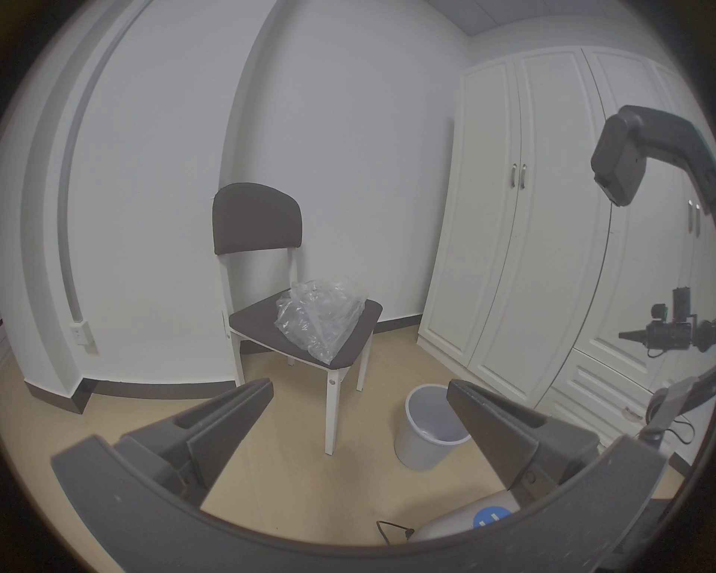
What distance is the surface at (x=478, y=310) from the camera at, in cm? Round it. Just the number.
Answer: 85
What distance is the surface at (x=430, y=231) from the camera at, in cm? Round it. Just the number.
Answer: 125
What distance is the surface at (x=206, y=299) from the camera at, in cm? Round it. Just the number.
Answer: 52
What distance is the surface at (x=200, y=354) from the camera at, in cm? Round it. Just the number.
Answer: 55
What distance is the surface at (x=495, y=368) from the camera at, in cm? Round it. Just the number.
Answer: 76
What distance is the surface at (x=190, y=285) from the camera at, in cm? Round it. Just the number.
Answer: 48
